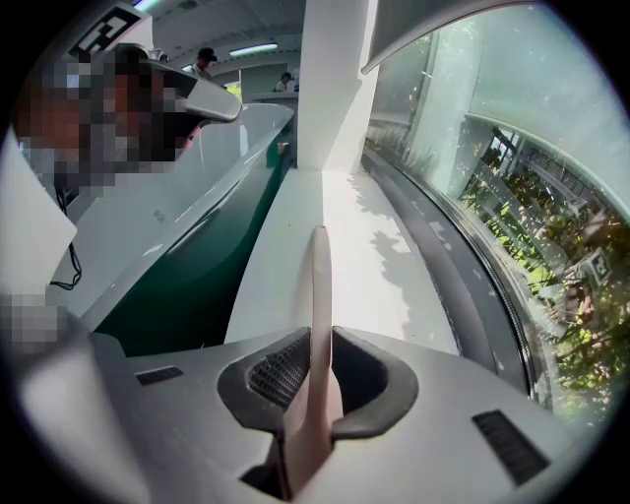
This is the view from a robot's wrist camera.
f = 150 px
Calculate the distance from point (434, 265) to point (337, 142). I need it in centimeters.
Straight line: 43.4 cm.

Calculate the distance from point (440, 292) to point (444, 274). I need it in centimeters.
Straight line: 2.9 cm.

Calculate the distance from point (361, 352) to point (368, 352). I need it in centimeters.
Straight line: 0.5 cm.

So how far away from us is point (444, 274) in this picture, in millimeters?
Its depth is about 180 mm.

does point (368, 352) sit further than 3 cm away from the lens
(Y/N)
Y.

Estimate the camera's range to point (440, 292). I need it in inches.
Depth: 7.2 in.

